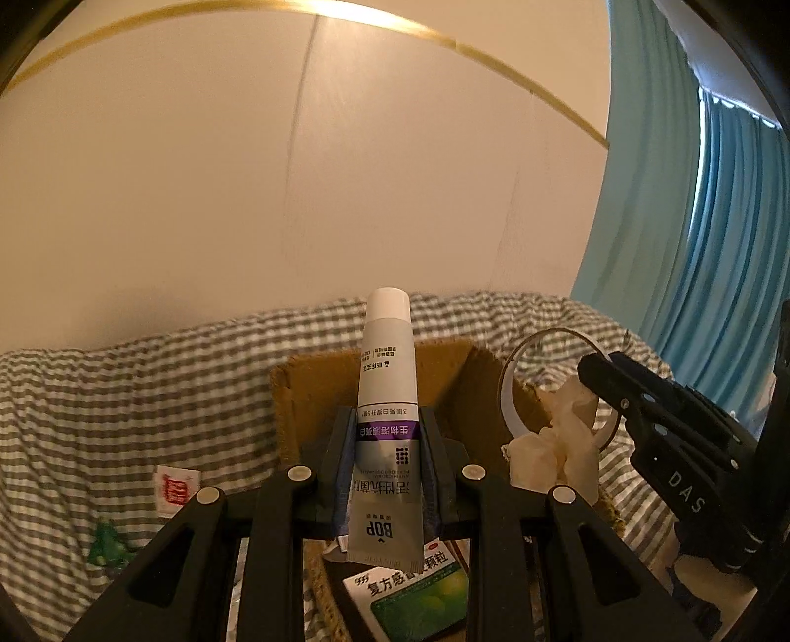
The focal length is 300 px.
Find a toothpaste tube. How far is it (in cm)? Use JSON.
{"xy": [388, 410], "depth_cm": 10.8}
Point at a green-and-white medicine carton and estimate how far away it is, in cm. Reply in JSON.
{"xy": [420, 598], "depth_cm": 16.4}
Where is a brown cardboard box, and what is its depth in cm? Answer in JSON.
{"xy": [316, 390], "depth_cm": 29.8}
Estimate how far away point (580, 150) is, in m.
0.468
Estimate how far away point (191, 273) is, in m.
0.340
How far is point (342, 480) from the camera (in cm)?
8.2
